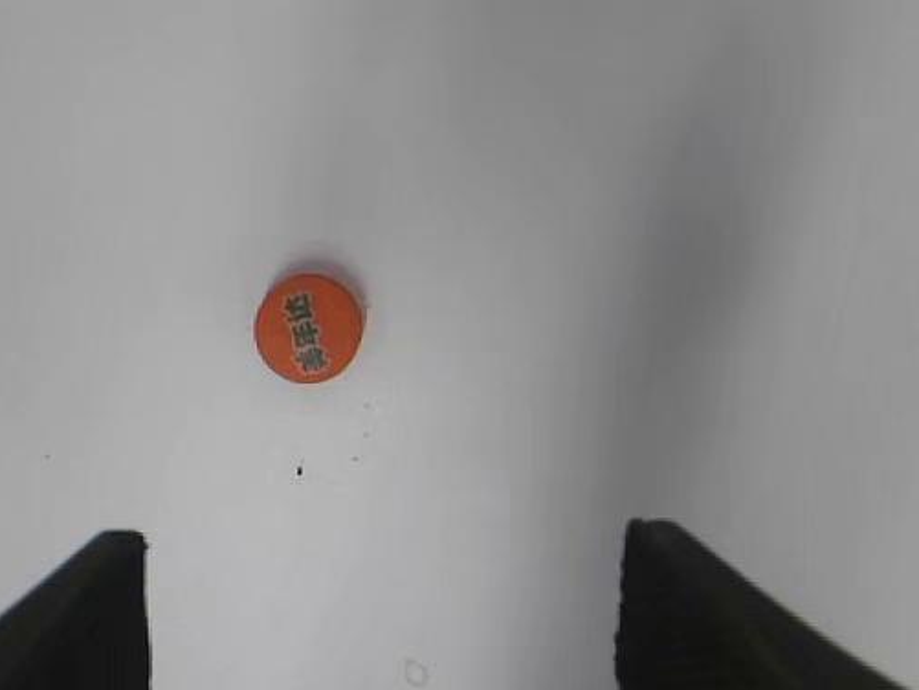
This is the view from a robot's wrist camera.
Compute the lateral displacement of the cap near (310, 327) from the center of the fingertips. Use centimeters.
left by 1.8 centimeters

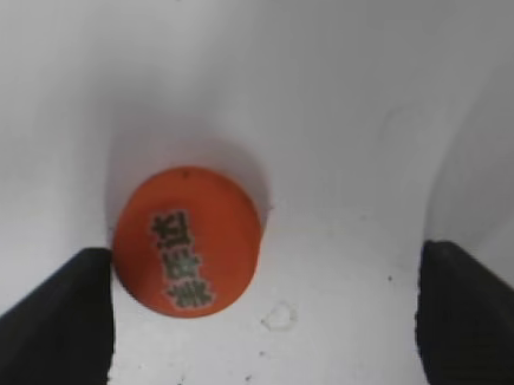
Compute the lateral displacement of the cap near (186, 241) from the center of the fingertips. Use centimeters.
left by 1.5 centimeters

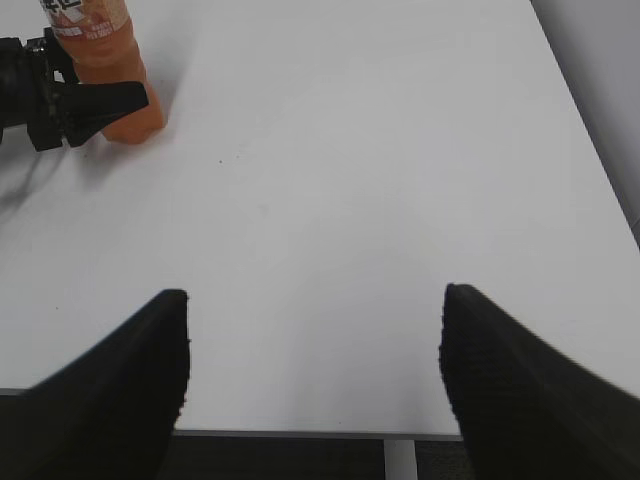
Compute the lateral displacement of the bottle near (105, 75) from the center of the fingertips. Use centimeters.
left by 17.0 centimeters

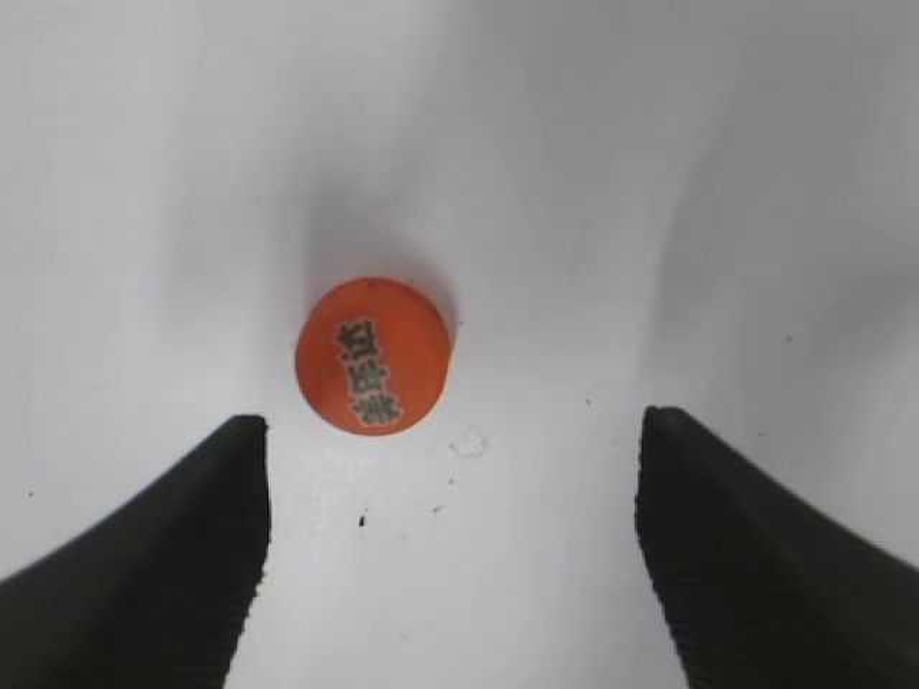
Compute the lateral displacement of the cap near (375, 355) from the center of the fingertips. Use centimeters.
left by 1.4 centimeters

